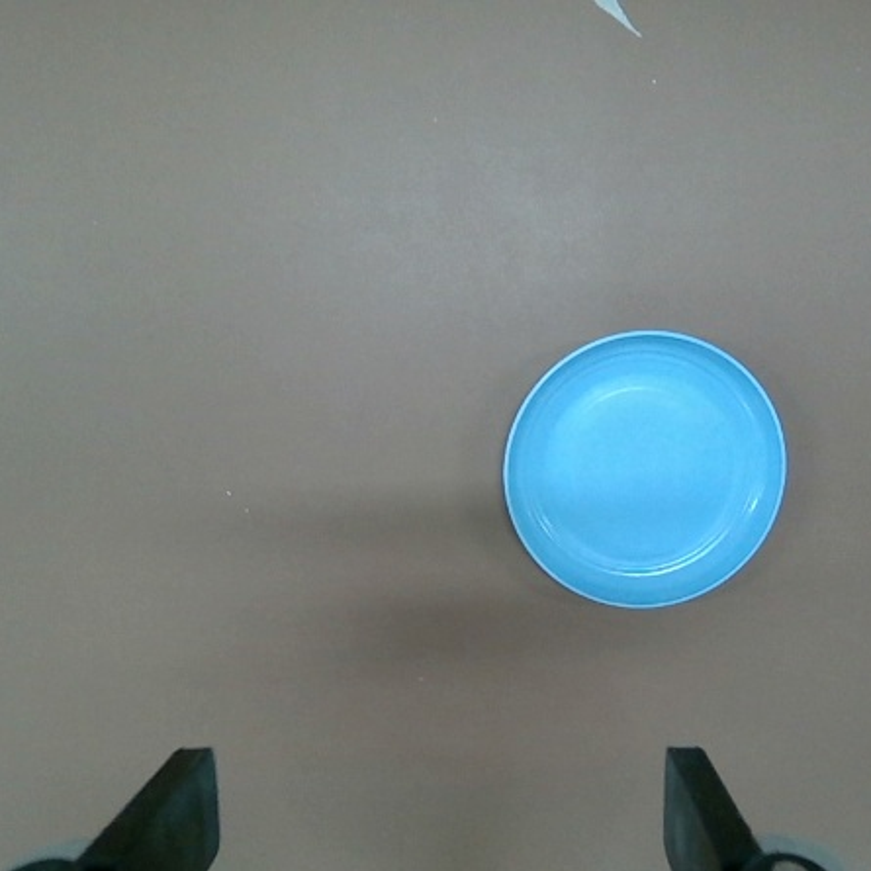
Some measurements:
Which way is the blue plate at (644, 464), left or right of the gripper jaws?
right
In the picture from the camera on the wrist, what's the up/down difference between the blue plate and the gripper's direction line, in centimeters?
up 3.8
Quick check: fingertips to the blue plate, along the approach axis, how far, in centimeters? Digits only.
38.6
